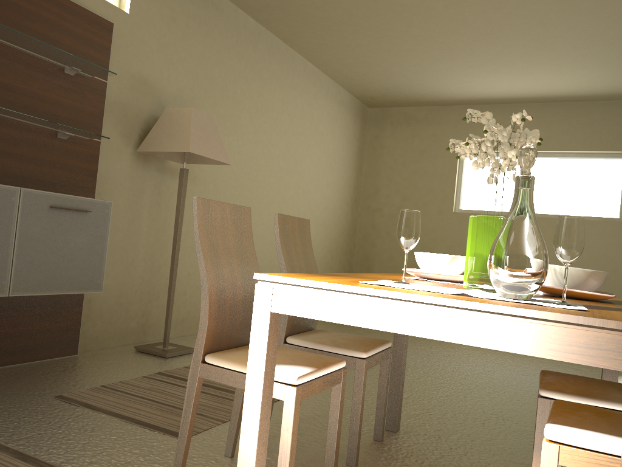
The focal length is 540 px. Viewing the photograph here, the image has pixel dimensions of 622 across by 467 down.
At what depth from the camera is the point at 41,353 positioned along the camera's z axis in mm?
3363

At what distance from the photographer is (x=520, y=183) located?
146 centimetres

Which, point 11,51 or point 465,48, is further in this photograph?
point 465,48

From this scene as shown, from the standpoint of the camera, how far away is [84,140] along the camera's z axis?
3528 mm

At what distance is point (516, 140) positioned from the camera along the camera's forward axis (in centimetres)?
184

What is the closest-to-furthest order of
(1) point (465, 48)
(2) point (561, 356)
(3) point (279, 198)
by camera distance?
1. (2) point (561, 356)
2. (1) point (465, 48)
3. (3) point (279, 198)

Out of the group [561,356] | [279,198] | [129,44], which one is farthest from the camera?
[279,198]

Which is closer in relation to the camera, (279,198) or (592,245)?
(279,198)

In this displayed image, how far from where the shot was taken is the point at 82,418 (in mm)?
2448

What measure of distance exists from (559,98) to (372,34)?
283 cm

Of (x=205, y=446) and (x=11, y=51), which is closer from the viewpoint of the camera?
(x=205, y=446)

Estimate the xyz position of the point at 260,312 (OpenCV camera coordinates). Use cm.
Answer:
(-14, 22, 152)

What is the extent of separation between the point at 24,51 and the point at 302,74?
3.46 metres

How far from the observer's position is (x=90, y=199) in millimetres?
3191

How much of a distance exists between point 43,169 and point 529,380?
150 inches

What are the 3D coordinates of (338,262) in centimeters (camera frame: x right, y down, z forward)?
(38, 41, 741)

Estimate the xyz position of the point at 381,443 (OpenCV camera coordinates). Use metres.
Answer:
(0.33, 0.98, 2.51)

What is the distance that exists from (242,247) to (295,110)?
4140 mm

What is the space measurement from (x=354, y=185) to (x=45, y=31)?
501 centimetres

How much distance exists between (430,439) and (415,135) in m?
5.60

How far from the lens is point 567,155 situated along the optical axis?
6.79 metres

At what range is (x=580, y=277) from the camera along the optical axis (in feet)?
6.03

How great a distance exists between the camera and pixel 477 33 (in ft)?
16.4
